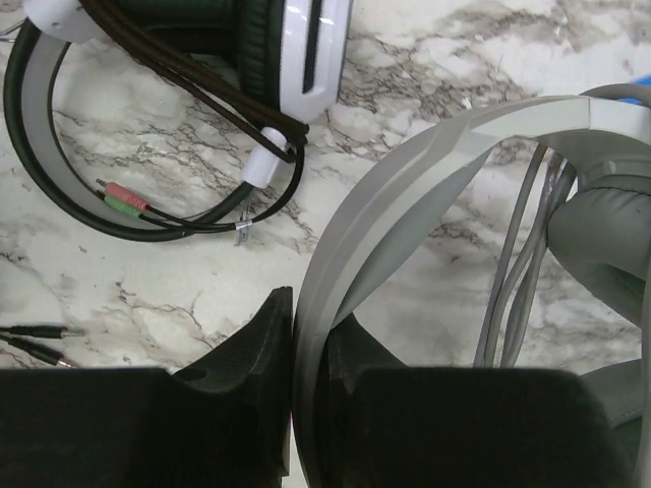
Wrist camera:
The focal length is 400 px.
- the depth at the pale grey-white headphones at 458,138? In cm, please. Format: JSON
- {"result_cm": 10.3}
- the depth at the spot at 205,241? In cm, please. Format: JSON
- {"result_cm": 27.9}
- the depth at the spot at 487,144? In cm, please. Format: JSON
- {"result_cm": 10.4}
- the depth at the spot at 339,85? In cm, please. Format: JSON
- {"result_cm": 21.3}
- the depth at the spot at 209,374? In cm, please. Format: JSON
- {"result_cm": 7.1}
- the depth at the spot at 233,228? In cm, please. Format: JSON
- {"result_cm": 23.8}
